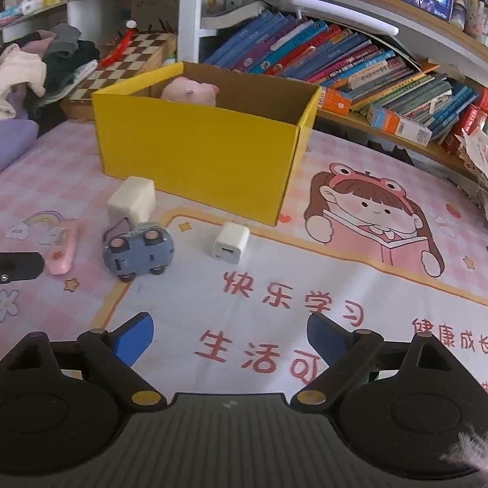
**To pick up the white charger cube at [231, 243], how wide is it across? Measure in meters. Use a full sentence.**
The width of the white charger cube at [231, 243] is 0.028 meters.

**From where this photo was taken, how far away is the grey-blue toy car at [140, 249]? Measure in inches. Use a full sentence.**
The range from the camera to the grey-blue toy car at [140, 249] is 8.8 inches.

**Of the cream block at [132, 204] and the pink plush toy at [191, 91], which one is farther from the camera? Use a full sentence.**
As for the pink plush toy at [191, 91] and the cream block at [132, 204], the farther away is the pink plush toy.

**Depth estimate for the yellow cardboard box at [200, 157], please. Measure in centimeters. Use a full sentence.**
The camera sees the yellow cardboard box at [200, 157] at a depth of 27.4 centimeters.

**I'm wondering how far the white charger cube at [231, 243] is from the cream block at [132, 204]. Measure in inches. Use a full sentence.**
Measured point to point, the cream block at [132, 204] and the white charger cube at [231, 243] are 3.9 inches apart.

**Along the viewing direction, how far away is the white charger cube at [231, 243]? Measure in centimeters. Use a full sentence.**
The white charger cube at [231, 243] lies at roughly 25.1 centimeters from the camera.

